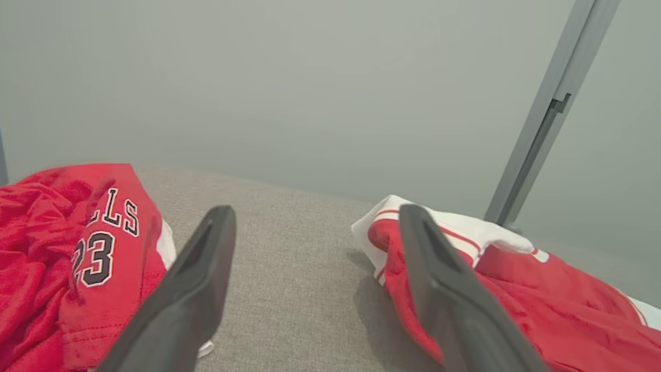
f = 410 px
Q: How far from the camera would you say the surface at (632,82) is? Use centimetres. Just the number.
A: 68.0
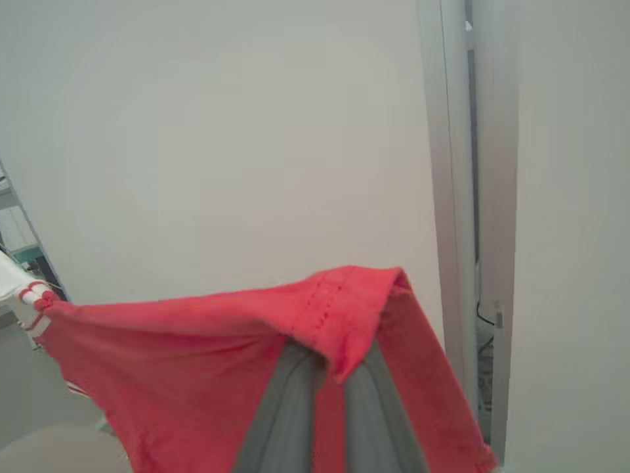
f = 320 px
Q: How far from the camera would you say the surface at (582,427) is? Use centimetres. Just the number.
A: 28.4
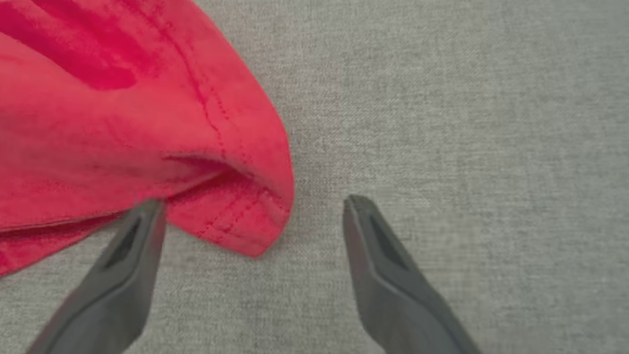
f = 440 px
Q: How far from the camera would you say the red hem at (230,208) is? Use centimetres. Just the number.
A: 13.0
